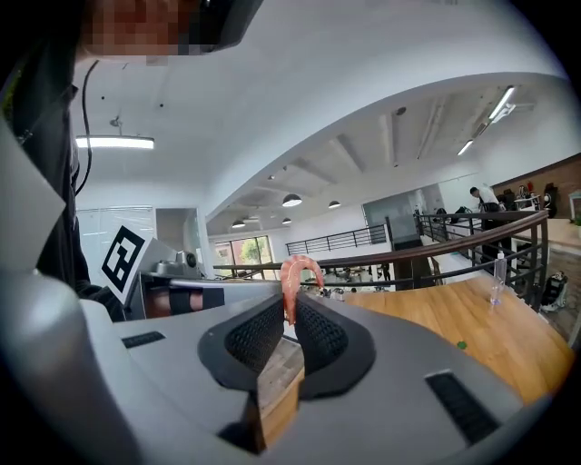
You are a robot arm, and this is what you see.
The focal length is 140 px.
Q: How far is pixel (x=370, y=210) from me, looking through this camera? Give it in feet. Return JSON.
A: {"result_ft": 18}
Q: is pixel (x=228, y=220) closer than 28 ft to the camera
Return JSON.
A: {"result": true}
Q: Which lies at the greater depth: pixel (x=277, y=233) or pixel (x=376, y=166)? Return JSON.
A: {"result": "pixel (x=277, y=233)"}
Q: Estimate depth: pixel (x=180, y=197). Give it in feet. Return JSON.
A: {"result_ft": 8}
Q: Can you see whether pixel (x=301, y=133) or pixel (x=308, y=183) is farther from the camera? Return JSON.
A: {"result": "pixel (x=308, y=183)"}
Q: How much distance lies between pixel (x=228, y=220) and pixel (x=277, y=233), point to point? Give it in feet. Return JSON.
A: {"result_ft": 10}
